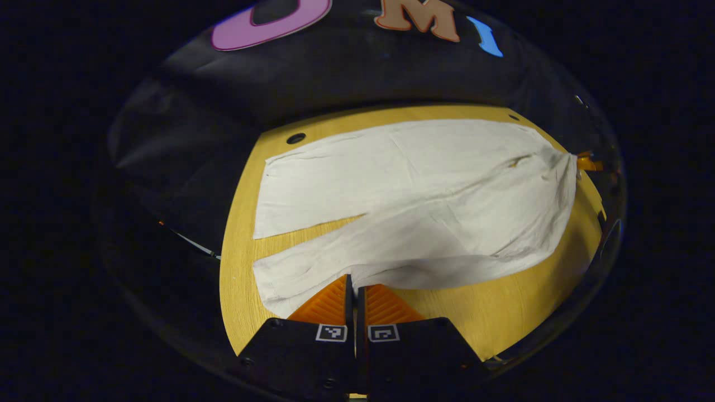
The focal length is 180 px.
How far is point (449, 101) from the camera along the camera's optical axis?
475 millimetres

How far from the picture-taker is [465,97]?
0.45 m

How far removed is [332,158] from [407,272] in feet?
0.89

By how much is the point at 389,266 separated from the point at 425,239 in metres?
0.07

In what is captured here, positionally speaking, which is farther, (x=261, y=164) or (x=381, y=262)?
(x=261, y=164)

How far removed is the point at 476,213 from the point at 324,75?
1.642ft

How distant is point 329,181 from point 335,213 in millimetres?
74

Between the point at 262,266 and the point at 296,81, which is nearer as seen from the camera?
the point at 262,266

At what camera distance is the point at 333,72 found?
0.35 metres

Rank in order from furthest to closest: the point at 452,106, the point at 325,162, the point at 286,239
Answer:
the point at 452,106 > the point at 325,162 > the point at 286,239

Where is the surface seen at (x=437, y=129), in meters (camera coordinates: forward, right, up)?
(0.374, 0.198, 0.211)

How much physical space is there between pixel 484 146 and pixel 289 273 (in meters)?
0.48

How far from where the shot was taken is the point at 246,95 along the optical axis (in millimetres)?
340

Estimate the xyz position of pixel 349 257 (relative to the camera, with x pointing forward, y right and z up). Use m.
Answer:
(0.205, -0.009, -0.071)

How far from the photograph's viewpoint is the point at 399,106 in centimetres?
47.4

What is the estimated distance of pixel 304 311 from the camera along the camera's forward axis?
86 mm

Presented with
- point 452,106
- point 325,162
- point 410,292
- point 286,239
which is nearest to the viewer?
point 410,292

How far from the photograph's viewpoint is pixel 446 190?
0.26 m

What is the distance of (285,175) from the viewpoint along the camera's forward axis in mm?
328

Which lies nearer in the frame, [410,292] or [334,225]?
[410,292]

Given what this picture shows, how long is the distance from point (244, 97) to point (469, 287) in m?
0.67

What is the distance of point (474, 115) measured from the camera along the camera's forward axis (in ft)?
1.38

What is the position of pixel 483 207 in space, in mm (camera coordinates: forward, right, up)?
(226, 195, -5)
